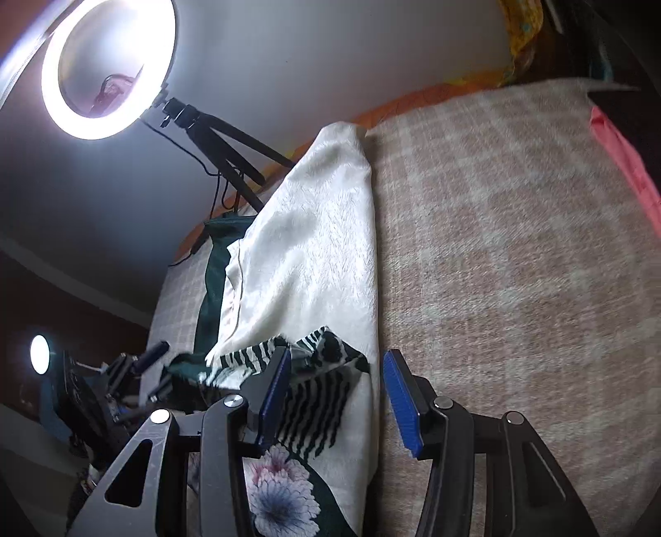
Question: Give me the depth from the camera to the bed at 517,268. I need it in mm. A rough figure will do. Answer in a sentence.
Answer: The camera sees the bed at 517,268 at a depth of 100 millimetres.

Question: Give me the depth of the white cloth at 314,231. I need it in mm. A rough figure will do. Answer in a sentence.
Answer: The camera sees the white cloth at 314,231 at a depth of 207 millimetres.

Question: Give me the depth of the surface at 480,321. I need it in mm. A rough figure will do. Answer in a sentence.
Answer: The camera sees the surface at 480,321 at a depth of 103 millimetres.

